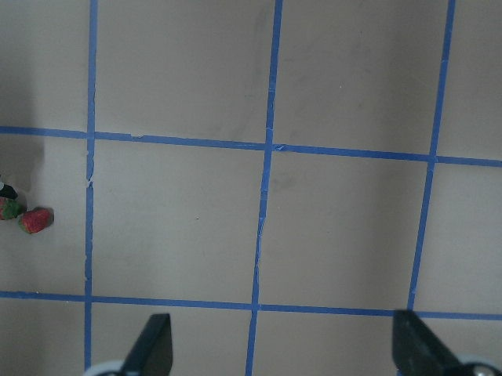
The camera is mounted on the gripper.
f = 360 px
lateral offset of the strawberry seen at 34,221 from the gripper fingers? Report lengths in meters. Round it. Left: 0.31 meters.
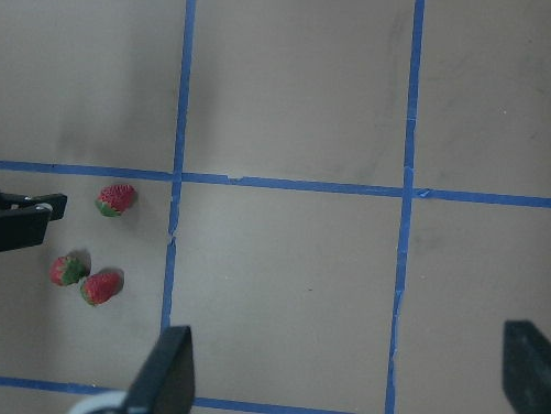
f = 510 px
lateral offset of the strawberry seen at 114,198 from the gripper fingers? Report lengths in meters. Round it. Left: 0.21 meters.
